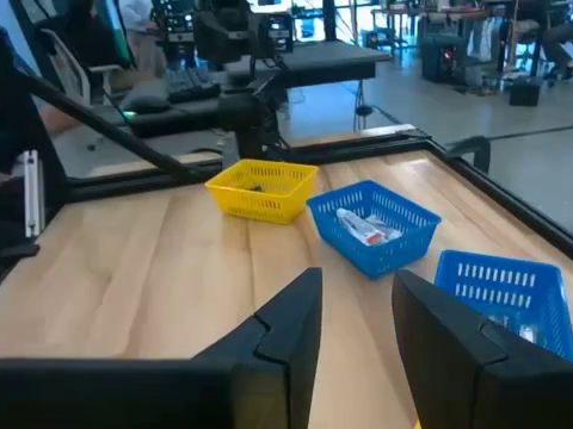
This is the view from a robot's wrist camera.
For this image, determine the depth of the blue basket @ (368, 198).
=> 58.1 centimetres
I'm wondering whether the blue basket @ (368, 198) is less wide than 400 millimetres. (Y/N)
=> Y
